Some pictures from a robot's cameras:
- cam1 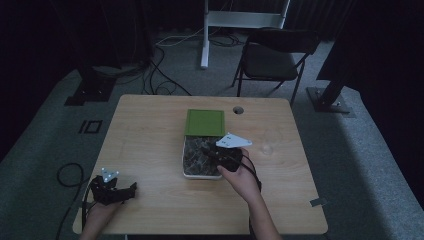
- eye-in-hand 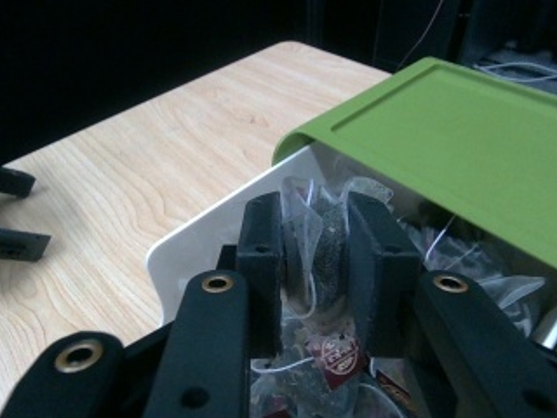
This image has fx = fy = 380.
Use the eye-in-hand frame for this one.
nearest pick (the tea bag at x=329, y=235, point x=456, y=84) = The tea bag at x=329, y=235
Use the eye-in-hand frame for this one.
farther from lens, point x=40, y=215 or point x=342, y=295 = Point x=40, y=215
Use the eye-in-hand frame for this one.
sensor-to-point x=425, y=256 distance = 16 centimetres
